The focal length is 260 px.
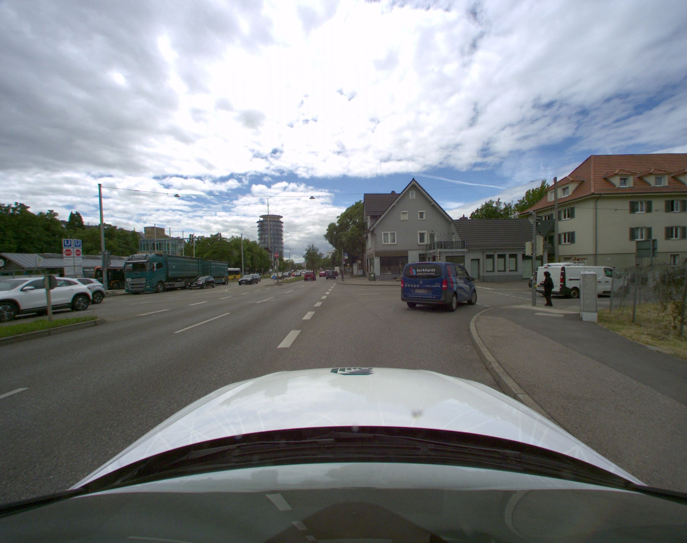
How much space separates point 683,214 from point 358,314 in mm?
40884

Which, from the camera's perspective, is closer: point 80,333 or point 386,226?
point 80,333

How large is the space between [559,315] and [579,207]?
97.9 ft

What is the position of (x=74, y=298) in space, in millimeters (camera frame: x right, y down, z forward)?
(-12302, 1250, 11568)

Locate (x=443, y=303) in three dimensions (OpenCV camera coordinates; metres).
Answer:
(3.36, 1.18, 9.06)

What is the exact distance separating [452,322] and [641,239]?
1390 inches

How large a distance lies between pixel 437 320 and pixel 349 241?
39109mm

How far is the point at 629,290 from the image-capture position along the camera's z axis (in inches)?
276

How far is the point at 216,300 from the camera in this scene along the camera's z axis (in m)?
14.3

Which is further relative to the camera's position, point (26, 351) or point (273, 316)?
point (273, 316)

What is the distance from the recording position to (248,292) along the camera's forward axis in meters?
20.0

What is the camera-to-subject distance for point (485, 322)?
6953 millimetres

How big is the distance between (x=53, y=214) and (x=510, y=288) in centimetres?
7786

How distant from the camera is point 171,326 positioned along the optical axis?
24.1 ft

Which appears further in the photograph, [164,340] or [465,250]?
[465,250]

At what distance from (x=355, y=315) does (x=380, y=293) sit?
858 cm

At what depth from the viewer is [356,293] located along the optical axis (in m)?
17.1

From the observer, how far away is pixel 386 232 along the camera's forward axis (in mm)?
31283

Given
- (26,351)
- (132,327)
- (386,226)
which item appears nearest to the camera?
(26,351)

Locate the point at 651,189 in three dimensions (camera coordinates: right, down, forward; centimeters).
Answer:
(3191, -835, 2709)

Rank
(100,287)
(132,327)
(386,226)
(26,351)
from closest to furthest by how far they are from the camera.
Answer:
1. (26,351)
2. (132,327)
3. (100,287)
4. (386,226)

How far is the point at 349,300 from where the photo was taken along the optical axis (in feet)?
42.6

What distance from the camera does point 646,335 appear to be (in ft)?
17.0
